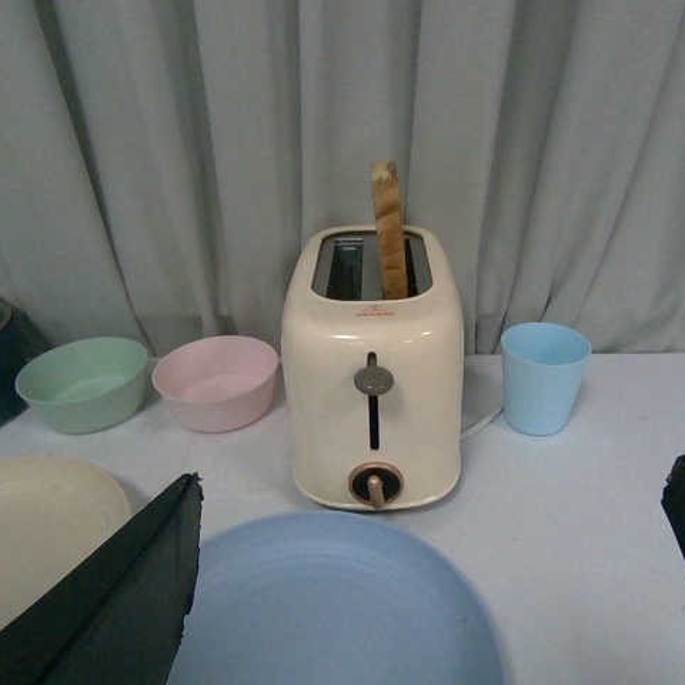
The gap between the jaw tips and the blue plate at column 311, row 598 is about 30 cm.
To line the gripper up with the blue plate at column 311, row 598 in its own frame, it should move 4 cm to the left and 25 cm down.
